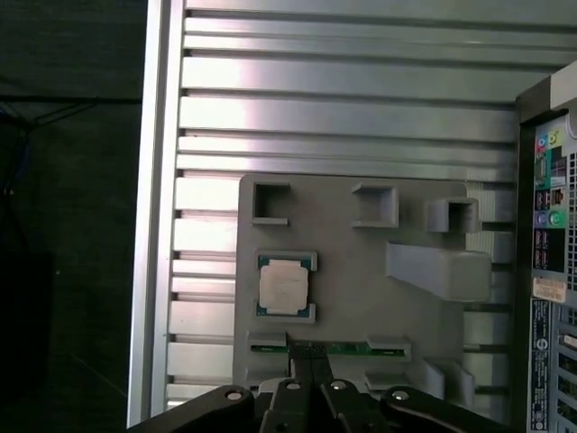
The distance from the camera to the table located at (343, 100) is 35.1 cm.
The fixture located at (361, 298) lies at roughly 33.7 cm from the camera.
The estimated depth of the spot at (393, 115) from the camera is 35.0 cm.
A string stretched from the table located at (343, 100) to the fixture located at (361, 298) would measure 19.2 cm.
From the spot at (342, 392) to the cpu located at (282, 287) it is 21.8 cm.
The camera is separated from the cpu located at (282, 287) by 32.3 cm.
